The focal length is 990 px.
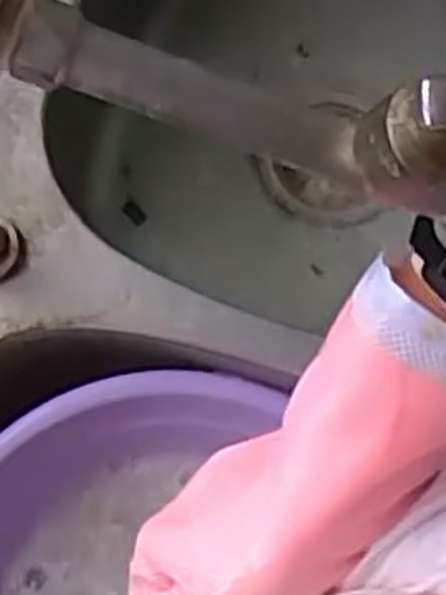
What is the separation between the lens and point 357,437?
0.376 m

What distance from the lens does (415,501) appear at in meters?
0.410

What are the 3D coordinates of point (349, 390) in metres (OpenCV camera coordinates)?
(0.046, 0.033, 0.375)

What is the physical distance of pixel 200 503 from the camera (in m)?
0.426

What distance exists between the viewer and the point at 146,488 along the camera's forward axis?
627 mm

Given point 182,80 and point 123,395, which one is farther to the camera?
point 123,395

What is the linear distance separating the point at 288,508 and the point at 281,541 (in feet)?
0.041

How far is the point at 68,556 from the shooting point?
615mm

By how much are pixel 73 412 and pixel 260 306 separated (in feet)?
0.767

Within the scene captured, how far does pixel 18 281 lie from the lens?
53.3 cm

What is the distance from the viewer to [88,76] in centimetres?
25.2

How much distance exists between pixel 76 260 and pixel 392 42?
0.401 metres

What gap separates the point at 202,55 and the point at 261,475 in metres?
0.479

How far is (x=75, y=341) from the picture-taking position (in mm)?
534

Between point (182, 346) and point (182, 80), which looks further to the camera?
point (182, 346)

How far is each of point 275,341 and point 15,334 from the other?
136 millimetres

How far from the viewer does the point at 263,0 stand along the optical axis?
0.780m

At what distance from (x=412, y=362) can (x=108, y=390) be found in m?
0.230

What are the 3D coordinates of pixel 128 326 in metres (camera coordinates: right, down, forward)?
(-0.050, 0.015, 0.529)

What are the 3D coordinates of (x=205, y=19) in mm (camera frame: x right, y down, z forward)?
(-14, -225, 784)
